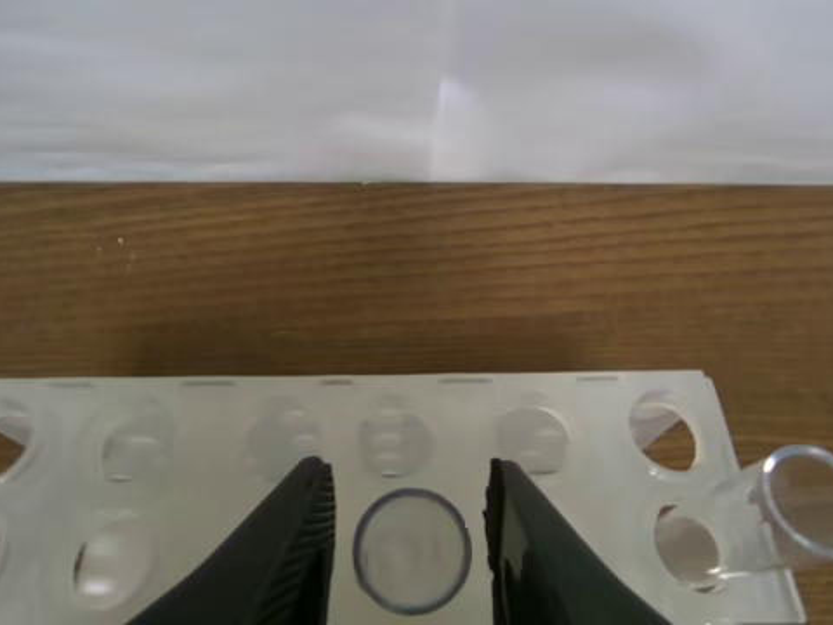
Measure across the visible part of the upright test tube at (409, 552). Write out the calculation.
True span: about 2.5 cm
Opposite edges: (354, 552), (469, 552)
Span in pixels = 469 - 354 = 115 px
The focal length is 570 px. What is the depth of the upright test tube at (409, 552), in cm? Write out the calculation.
Depth = focal length * true span / span in pixels = 570 * 2.5 / 115 = 12.4 cm
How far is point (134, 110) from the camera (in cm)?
24.9
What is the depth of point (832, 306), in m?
0.260
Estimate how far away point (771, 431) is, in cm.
22.9
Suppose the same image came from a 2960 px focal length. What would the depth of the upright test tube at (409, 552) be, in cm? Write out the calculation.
Depth = focal length * true span / span in pixels = 2960 * 2.5 / 115 = 64.3 cm
